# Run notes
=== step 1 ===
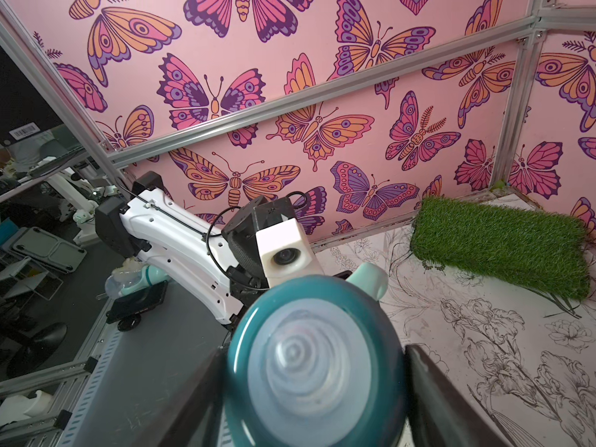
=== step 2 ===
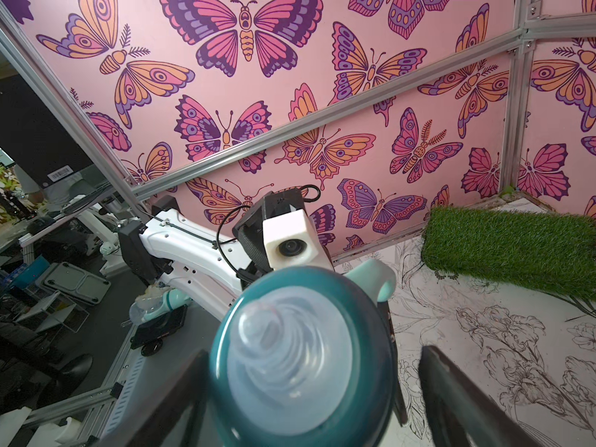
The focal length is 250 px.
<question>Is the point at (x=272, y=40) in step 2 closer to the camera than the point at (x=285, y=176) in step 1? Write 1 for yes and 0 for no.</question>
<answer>1</answer>
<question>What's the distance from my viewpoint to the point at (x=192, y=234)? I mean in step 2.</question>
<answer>37.0 centimetres.</answer>
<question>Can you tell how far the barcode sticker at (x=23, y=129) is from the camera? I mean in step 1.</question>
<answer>66.2 centimetres.</answer>
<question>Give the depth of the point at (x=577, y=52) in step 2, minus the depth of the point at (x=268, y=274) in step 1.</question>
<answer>28.4 centimetres.</answer>
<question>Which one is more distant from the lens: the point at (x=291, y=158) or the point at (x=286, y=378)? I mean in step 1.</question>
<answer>The point at (x=291, y=158).</answer>
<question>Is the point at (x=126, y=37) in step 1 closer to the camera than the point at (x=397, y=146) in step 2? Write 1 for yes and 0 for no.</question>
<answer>1</answer>
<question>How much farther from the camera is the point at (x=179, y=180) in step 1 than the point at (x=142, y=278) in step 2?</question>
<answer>21.3 centimetres.</answer>
